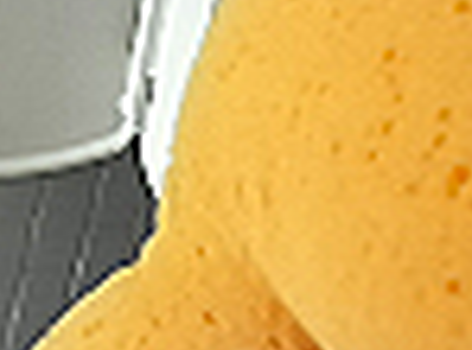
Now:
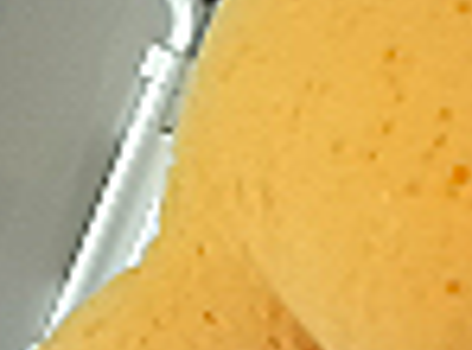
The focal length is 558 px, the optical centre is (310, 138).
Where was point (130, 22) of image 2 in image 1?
out of view
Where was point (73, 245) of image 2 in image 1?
[125, 27]
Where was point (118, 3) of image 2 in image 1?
out of view
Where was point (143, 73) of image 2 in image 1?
out of view
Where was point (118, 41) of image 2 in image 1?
out of view
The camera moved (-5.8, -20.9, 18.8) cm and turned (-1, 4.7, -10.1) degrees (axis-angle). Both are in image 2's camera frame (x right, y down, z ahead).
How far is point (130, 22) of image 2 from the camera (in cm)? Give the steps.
In image 1: out of view, so can't triangulate
Estimated depth ≈ 29.8 cm
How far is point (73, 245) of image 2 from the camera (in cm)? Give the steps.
In image 1: (125, 27)
Lens distortion: small
Corrected for the turn = (125, 27) rotated by (1, -4.7, 10.1) degrees = (96, -23)
Parallax in y = -23 − 245 = -268 px
Pixels from centre = -23 − 138 = -161 px
Depth = (focal length × move down − pixels from centre × move ahead) ÷ parallax = (558 × (-20.9) − (-161) × 18.8) ÷ (-268) = (-11662.2 − (-3026.8)) ÷ (-268) = -8635.4 ÷ (-268) = 32.2 cm
